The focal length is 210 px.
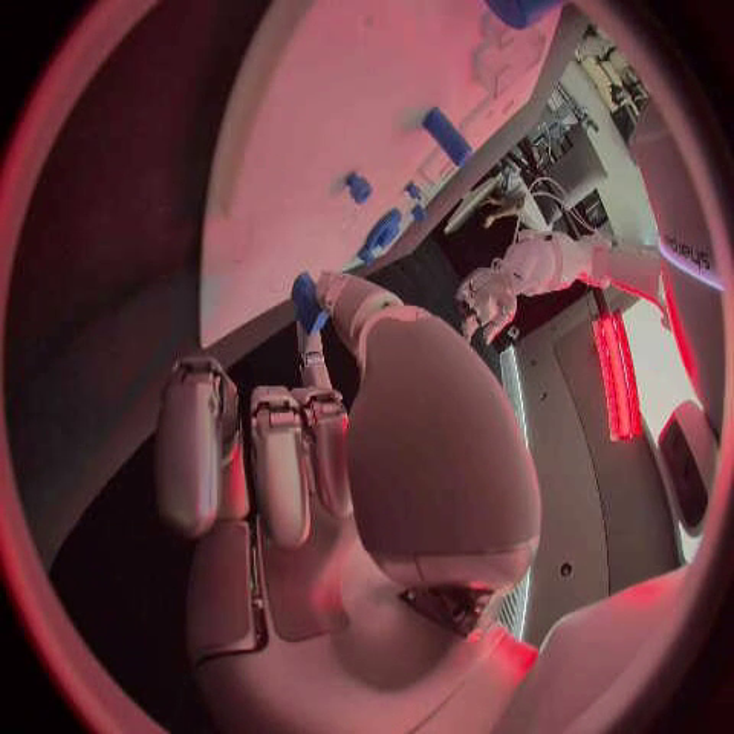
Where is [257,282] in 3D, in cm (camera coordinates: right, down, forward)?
(-8.3, -5.5, 14.7)

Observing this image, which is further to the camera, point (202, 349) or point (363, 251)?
point (363, 251)

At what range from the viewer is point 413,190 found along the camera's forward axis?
0.207 metres

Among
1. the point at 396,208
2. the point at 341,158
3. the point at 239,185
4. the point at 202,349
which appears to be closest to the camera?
the point at 239,185

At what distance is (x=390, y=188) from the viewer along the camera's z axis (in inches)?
7.31

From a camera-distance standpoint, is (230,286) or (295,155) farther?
(230,286)

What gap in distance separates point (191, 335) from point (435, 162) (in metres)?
0.276

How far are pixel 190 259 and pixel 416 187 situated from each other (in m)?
0.238

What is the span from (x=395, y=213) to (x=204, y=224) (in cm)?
23.6

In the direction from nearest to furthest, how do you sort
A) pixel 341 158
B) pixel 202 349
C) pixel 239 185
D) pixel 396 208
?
1. pixel 239 185
2. pixel 341 158
3. pixel 202 349
4. pixel 396 208

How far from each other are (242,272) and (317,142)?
0.277 feet

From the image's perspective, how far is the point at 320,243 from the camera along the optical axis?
0.589 ft

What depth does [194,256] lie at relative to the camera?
83mm

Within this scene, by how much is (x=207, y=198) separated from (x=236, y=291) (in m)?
0.072

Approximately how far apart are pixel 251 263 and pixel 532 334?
125.16 inches

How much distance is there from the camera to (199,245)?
0.080m

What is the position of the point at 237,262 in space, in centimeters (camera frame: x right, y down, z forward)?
(-7.7, -5.2, 10.8)

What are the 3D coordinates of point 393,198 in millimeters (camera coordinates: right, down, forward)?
(38, -161, 211)

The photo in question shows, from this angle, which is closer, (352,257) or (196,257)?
(196,257)

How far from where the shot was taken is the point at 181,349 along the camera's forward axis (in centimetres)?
12.4

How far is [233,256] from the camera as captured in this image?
0.100 m

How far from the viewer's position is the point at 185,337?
12.0 cm

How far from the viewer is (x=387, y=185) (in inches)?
6.81
